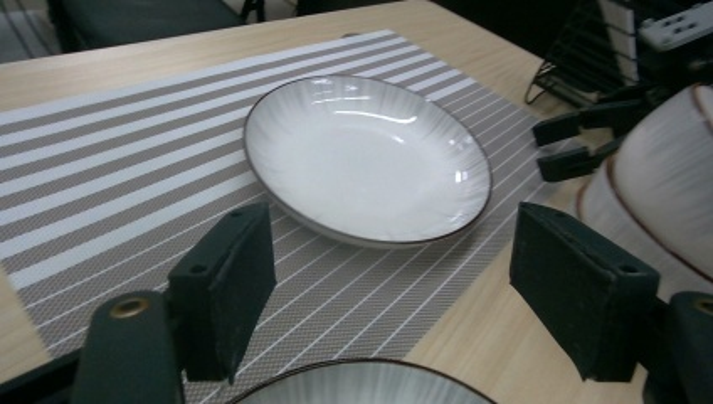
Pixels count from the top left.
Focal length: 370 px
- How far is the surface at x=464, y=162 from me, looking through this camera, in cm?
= 29.0
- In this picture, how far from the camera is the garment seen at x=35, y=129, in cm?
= Not in this picture.
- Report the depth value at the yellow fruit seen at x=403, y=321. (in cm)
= Not in this picture.
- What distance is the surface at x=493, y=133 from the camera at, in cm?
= 37.1
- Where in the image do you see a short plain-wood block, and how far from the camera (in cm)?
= Short plain-wood block not visible.
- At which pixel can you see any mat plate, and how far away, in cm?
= x=365, y=155, 29.5 centimetres
